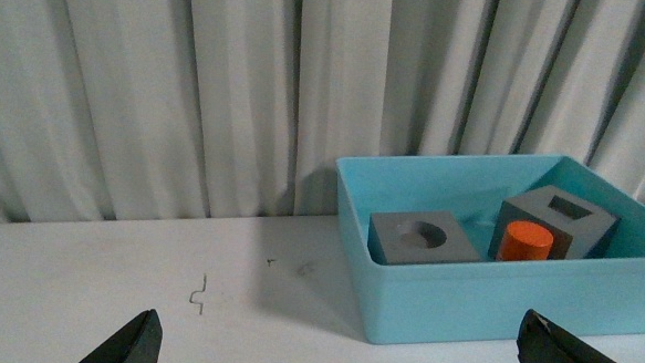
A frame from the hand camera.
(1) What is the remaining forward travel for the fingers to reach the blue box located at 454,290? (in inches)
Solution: That'd be 9.1 in.
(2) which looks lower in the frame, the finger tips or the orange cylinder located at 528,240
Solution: The finger tips are lower in the frame.
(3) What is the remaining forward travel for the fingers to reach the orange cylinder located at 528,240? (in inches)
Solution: That'd be 11.8 in.
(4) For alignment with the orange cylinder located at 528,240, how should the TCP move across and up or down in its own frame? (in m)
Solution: Move 0.233 m right and 0.170 m down.
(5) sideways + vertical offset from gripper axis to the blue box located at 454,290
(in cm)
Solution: Shift 13.7 cm right and 17.9 cm down.
